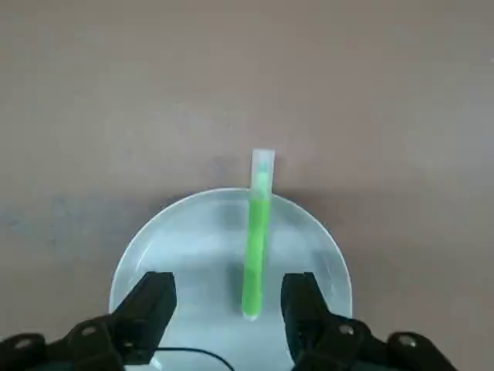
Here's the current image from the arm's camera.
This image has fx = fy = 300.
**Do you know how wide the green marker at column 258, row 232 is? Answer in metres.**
0.016 m

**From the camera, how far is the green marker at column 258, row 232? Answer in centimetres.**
22.5 cm

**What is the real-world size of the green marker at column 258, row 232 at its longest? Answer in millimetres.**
135 mm

